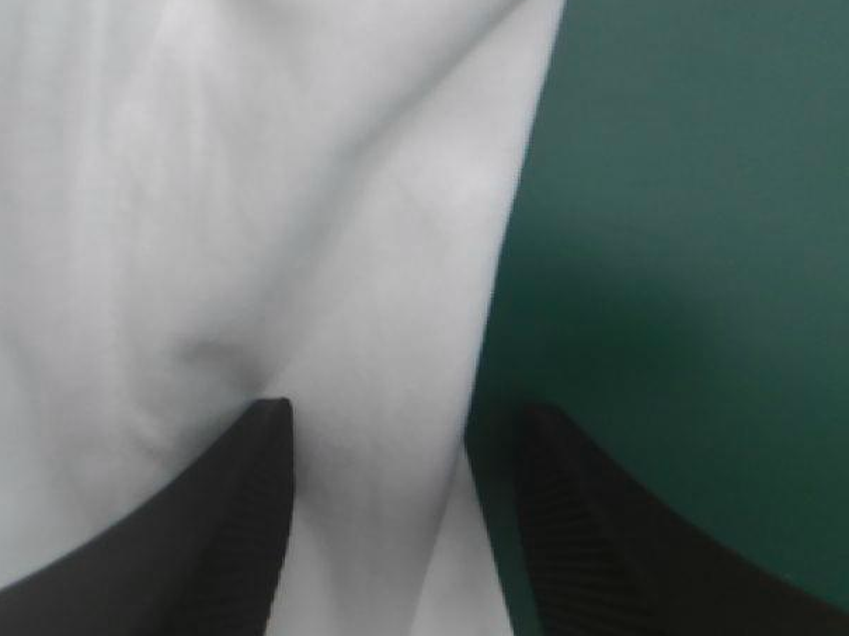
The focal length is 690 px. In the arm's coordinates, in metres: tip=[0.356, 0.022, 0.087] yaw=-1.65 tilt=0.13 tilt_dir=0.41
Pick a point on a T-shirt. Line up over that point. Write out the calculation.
T-shirt: pixel (232, 216)
Where the gripper would land: (407, 430)
Gap right in the image ≈ -0.031 m
Gap up in the image ≈ 0.040 m
Image right, in the arm's axes = (cos(yaw), sin(yaw)) = (cos(-1.65), sin(-1.65)) = (-0.079, -0.997)
Image up, in the arm's axes = (-sin(yaw), cos(yaw)) = (0.997, -0.079)
Move = gap right × image right + gap up × image up = -0.031 × (-0.079, -0.997) + 0.040 × (0.997, -0.079) = (0.042, 0.028) m
Target = tip + move = (0.356, 0.022) + (0.042, 0.028) = (0.398, 0.050) m
Distance to move = √(0.042² + 0.028²) = 0.050 m
Lined up to begin with (within 0.02 m)? 0.050 ≥ 0.02, so no
